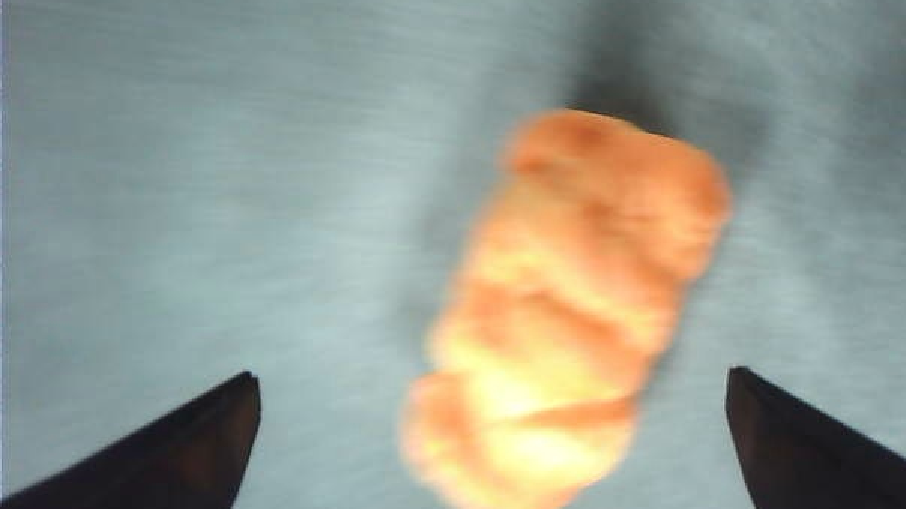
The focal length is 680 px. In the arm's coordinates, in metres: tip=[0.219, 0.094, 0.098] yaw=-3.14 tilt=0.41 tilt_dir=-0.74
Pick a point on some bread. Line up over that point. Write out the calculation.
Bread: at (562, 313)
Where the gripper would land: (542, 343)
Error right in the picture ≈ 0.004 m
Error up in the picture ≈ 0.007 m
Picture right, in the arm's axes = (cos(yaw), sin(yaw)) = (cos(-3.14), sin(-3.14)) = (-1.000, -0.002)
Picture up, in the arm's axes = (-sin(yaw), cos(yaw)) = (0.002, -1.000)
Move = error right × picture right + error up × picture up = 0.004 × (-1.000, -0.002) + 0.007 × (0.002, -1.000) = (-0.004, -0.007) m
Goal = tip + move = (0.219, 0.094) + (-0.004, -0.007) = (0.215, 0.087) m
Distance to move = √((-0.004)² + (-0.007)²) = 0.008 m
Lined up before moving (within 0.02 m)? 0.008 < 0.02, so yes
